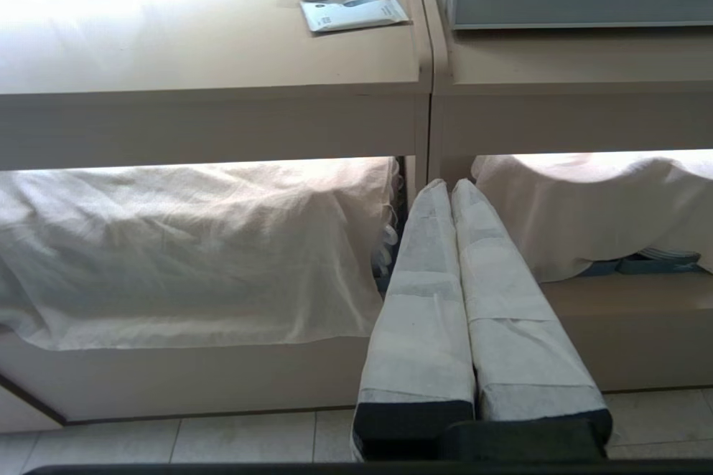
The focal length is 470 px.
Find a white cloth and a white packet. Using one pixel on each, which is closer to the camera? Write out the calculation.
White cloth: pixel (206, 255), depth ≈ 79.6 cm
White packet: pixel (362, 11), depth ≈ 58.4 cm
Depths: 58.4 < 79.6
Closer: white packet
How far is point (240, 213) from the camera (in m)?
0.783
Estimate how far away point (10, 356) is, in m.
0.852
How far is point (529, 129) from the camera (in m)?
0.536
